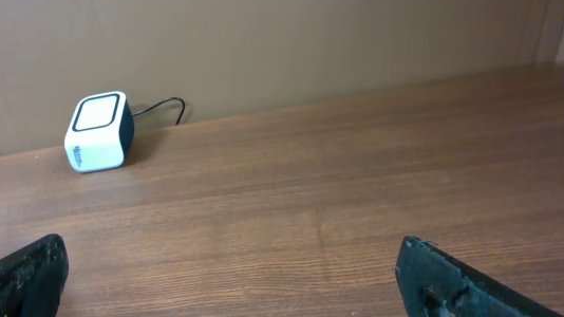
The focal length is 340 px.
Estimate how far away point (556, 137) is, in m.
0.405
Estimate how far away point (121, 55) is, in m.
0.605
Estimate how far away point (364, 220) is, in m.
0.345
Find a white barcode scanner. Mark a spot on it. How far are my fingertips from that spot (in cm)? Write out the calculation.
Where the fingertips would meet: at (231, 251), depth: about 9.5 cm
White barcode scanner: at (100, 133), depth: about 52.3 cm
Ahead = object depth - fingertip depth = 52.3 - 9.5 = 42.8 cm
Right of the fingertips: about -20.1 cm
Down from the fingertips: about -2.3 cm
Straight-line distance = sqrt(ahead^2 + right^2 + down^2) = sqrt(42.8^2 + (-20.1)^2 + (-2.3)^2) = 47.3 cm
